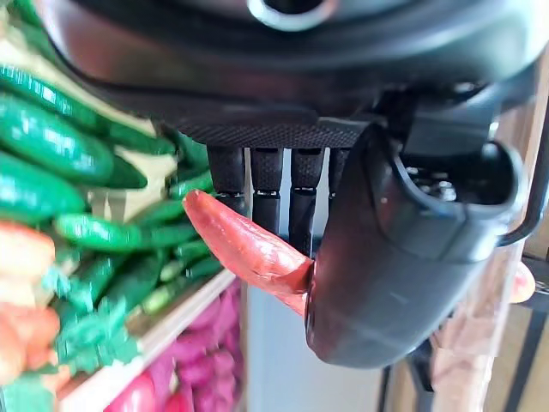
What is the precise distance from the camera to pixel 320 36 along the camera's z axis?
4.0cm

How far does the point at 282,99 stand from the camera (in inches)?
1.96

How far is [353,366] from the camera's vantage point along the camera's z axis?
0.256ft

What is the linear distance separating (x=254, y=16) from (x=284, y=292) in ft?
0.230

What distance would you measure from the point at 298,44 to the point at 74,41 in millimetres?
38

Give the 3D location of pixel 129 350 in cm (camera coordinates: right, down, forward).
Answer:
(-15.6, 13.1, 25.4)

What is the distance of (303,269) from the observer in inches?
3.26

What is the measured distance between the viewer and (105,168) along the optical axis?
0.278 metres

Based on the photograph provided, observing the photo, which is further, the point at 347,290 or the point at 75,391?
the point at 75,391

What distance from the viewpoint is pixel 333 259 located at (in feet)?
0.199

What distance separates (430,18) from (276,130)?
0.045 m

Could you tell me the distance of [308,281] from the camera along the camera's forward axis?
0.082m

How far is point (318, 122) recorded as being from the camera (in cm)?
6.3

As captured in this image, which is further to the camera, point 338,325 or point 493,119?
point 338,325

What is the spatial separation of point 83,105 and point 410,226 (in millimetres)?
342

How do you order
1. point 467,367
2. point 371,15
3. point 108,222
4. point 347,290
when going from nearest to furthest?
point 371,15 < point 347,290 < point 108,222 < point 467,367

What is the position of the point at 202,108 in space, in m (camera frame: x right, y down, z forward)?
(-0.018, -0.022, 0.053)

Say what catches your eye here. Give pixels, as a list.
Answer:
- orange-red tapered carrot (244,249)
